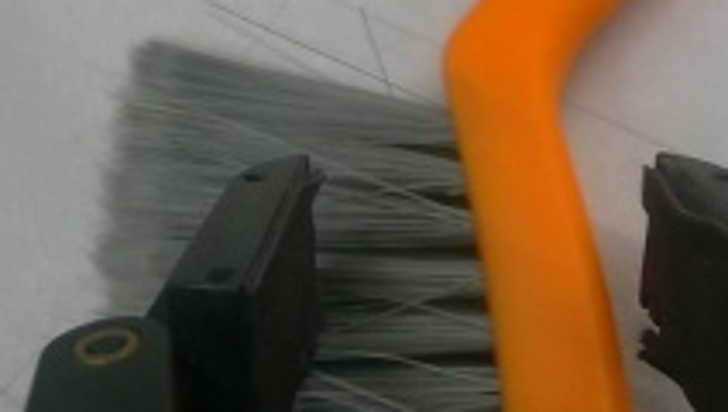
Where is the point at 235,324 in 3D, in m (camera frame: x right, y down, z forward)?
(-0.012, 0.011, 0.069)

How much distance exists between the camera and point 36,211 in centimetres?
14.5

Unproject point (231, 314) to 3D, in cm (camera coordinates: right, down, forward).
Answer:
(-1.2, 1.0, 6.9)

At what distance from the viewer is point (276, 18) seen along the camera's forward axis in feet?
0.486

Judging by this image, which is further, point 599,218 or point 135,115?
point 135,115

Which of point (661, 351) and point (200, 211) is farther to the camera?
point (200, 211)

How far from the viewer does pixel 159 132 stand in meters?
0.145

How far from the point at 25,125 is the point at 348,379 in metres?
0.091

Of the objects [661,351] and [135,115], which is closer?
[661,351]

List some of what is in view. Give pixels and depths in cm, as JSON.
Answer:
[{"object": "grey bristles", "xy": [376, 327], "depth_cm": 10.5}, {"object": "orange brush handle", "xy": [547, 276], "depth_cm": 9.1}]

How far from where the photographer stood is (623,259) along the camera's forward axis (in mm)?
115

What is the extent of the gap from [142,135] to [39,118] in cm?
2.3

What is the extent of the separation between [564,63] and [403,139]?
0.092ft

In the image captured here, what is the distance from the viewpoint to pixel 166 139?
0.473ft

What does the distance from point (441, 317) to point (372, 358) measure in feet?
0.036

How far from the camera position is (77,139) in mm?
148

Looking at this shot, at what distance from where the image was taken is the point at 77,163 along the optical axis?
0.146m

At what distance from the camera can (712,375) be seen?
3.05 inches
